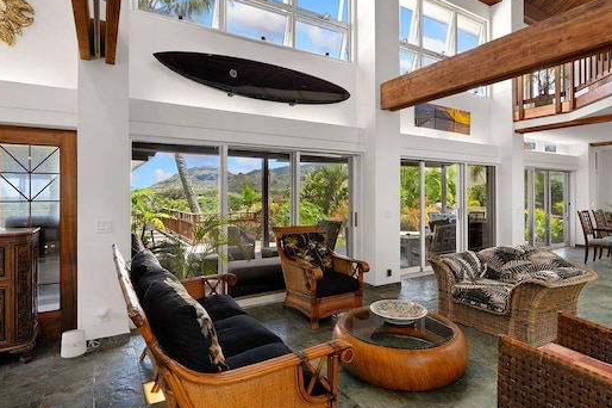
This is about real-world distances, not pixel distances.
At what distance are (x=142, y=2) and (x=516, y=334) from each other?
17.5 feet

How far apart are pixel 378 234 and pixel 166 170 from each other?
10.2 feet

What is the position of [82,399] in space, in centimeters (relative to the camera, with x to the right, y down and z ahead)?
(-157, 137, 247)

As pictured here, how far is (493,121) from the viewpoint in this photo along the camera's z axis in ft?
23.6

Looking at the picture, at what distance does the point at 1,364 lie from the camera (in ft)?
9.71

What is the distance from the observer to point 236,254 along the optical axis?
457 cm

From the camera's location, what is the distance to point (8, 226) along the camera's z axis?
11.0 feet

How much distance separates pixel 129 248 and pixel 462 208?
5.76 meters

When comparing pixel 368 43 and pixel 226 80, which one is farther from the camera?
pixel 368 43

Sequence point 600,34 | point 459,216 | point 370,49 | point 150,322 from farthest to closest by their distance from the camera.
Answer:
point 459,216
point 370,49
point 600,34
point 150,322

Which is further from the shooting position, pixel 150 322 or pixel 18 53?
pixel 18 53

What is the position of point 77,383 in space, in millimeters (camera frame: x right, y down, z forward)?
(-1736, 1363, 2670)

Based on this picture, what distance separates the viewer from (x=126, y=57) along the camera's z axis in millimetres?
3469

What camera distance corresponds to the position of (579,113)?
6.01 m

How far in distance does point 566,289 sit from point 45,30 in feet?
18.3

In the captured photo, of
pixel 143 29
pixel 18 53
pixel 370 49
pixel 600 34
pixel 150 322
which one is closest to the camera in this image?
pixel 150 322

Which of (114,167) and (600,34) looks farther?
(114,167)

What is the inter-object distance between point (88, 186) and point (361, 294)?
10.1 ft

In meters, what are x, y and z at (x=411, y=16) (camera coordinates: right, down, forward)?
(1.96, -3.49, 6.32)

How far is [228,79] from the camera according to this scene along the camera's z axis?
4.40 m

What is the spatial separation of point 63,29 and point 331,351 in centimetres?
395

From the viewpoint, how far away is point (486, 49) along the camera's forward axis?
11.5ft

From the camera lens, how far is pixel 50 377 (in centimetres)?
276
